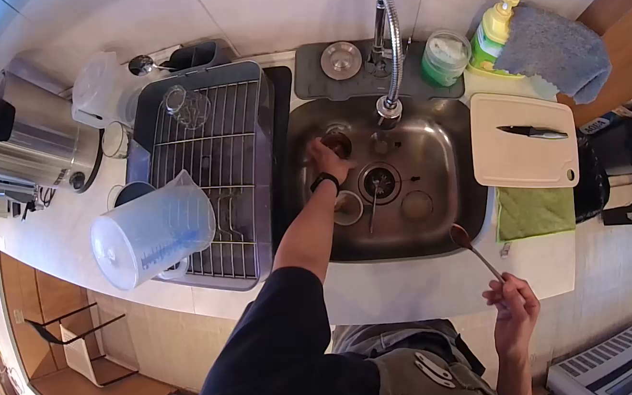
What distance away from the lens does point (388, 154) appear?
797 mm

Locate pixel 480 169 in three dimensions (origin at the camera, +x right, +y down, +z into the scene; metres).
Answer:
(0.327, -0.053, 0.522)

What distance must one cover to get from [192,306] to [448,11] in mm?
844

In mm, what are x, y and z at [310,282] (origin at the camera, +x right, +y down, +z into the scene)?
(-10, 112, 379)

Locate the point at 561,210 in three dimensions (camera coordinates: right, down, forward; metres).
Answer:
(0.541, 0.042, 0.488)

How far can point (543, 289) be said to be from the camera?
1.599ft

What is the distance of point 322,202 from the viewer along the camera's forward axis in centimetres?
54.8

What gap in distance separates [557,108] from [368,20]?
0.482 metres

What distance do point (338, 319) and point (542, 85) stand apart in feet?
2.369

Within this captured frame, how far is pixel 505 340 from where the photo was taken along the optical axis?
35.2 cm

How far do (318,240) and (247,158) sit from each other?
0.228m

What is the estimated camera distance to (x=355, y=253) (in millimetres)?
885

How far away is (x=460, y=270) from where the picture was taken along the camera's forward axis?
54.8cm

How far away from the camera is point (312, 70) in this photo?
0.603 meters

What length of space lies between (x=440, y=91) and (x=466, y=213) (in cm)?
33.6

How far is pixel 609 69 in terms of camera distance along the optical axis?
0.288 meters

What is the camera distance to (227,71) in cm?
60.6

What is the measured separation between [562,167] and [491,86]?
0.252 meters
